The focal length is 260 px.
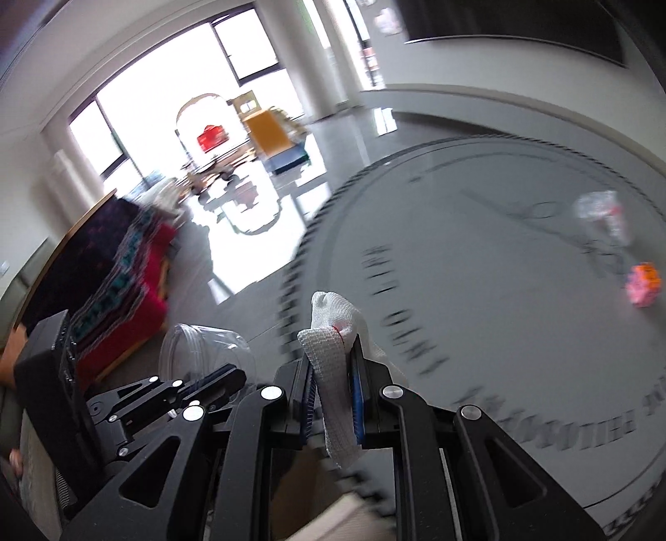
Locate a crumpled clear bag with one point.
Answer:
(602, 216)

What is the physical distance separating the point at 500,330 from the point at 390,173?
35.2cm

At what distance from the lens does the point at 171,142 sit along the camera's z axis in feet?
7.501

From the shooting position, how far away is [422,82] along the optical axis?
1539 millimetres

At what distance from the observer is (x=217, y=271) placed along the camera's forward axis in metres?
1.164

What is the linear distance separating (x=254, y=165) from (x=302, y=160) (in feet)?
2.458

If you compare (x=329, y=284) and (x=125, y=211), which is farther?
(x=125, y=211)

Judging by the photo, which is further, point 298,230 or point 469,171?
point 298,230

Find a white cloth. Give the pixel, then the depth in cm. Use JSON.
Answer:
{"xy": [333, 333], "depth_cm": 10.7}

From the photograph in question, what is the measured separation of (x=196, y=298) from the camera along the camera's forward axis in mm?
1073

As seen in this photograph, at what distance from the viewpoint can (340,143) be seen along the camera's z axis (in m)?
1.924

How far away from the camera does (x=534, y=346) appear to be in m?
0.172

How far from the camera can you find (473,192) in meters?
0.339

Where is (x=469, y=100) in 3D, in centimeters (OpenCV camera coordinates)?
(80.2, -106.7, 107.5)

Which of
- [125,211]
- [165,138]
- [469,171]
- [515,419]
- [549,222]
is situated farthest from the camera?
[165,138]

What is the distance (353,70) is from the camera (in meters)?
2.515

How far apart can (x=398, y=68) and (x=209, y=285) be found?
226.4 cm

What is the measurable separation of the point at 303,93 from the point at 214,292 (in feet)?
9.402

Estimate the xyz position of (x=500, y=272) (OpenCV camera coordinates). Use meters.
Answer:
(0.181, -0.008, 0.235)
